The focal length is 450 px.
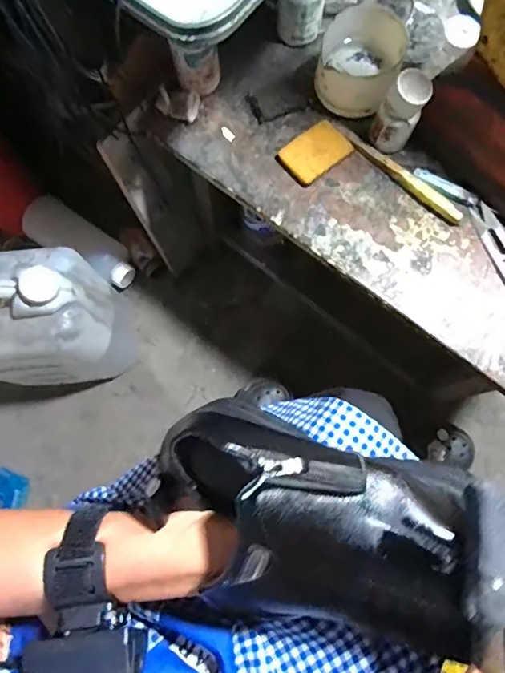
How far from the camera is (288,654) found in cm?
34.8

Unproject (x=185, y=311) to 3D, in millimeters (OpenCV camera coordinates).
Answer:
(-129, -49, 876)

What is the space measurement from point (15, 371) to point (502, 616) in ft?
2.117

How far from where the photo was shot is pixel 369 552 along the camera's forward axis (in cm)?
27.1

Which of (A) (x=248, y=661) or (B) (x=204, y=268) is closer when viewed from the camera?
(A) (x=248, y=661)

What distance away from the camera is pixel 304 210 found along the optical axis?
498 mm

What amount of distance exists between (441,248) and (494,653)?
370 mm

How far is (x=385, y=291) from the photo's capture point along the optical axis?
479mm

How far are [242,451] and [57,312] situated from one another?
1.351 feet

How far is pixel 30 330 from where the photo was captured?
0.584 metres

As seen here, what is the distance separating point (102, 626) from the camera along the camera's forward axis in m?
0.284

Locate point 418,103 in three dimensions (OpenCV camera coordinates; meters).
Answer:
(0.161, -0.225, 0.440)

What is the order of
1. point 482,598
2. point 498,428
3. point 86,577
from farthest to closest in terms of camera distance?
point 498,428 → point 86,577 → point 482,598

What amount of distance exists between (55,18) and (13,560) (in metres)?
0.448

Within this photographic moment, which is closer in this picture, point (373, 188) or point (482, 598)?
point (482, 598)

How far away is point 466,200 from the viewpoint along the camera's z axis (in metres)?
0.492

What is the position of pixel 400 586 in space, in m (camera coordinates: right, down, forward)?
(0.088, 0.150, 0.272)

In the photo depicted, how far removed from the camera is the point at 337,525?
10.44 inches

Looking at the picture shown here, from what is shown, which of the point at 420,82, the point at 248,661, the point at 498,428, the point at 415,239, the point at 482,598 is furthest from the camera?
the point at 498,428

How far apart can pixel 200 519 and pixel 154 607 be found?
0.107m

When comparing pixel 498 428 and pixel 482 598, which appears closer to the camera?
pixel 482 598

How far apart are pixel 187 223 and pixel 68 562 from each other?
0.579m

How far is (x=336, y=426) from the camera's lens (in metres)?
0.384
